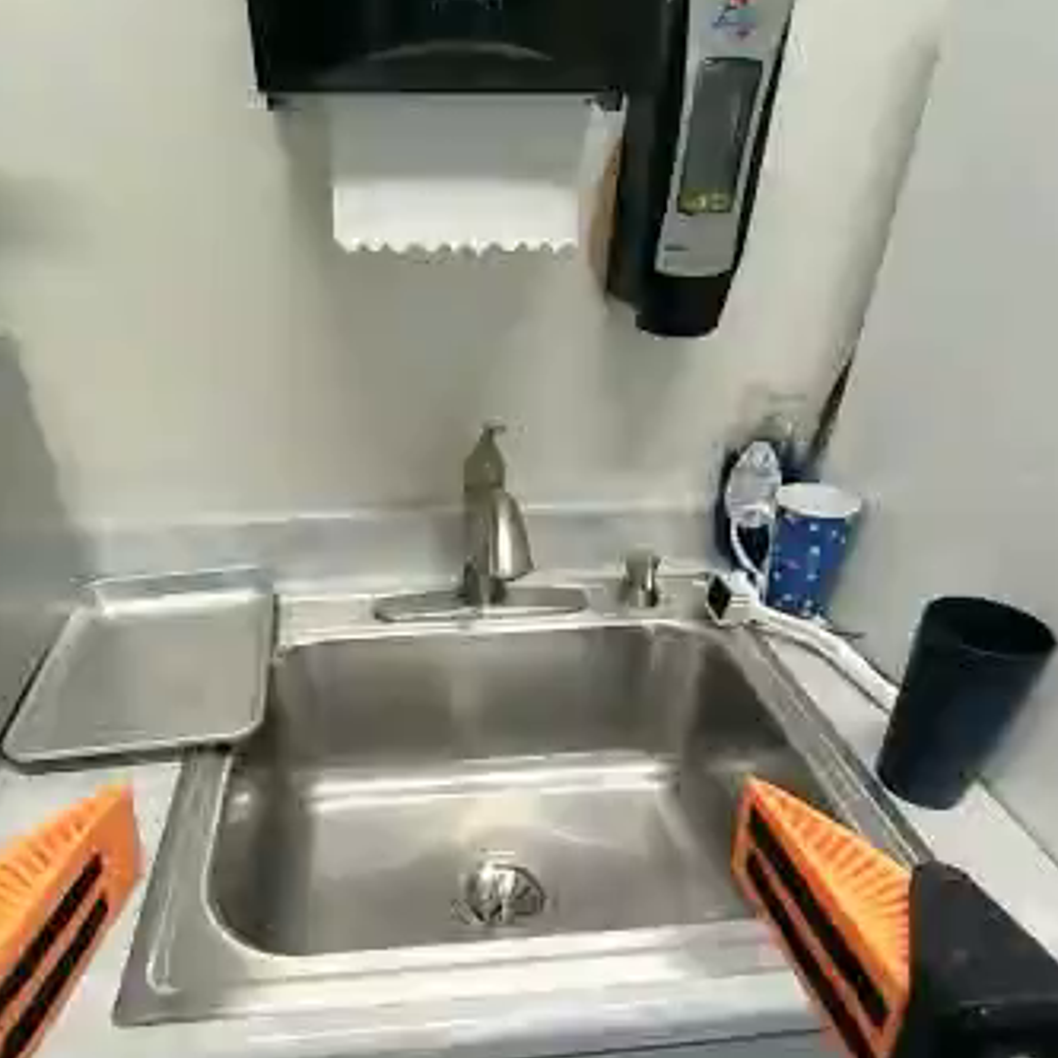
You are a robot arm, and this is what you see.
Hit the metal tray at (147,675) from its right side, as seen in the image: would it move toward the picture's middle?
no
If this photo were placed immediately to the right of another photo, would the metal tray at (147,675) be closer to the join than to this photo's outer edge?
yes
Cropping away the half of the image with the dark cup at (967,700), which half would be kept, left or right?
left
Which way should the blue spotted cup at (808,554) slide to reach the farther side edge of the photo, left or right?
left
